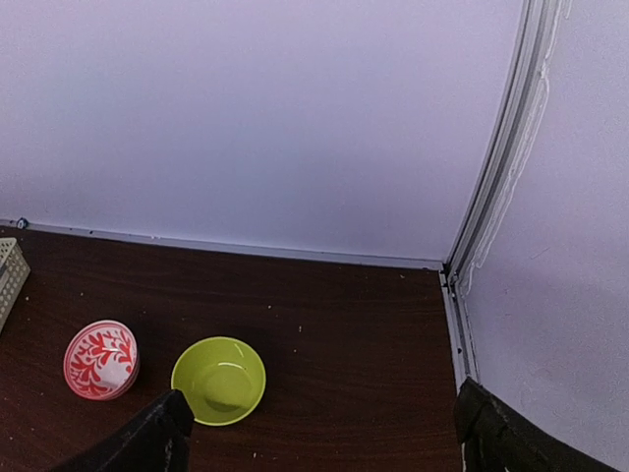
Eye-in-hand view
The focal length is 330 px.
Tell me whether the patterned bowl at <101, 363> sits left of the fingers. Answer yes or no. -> yes
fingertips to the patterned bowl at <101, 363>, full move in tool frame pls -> left by 30.6 cm / down by 22.7 cm / forward by 20.6 cm
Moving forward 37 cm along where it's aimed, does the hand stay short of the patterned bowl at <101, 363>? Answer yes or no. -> no
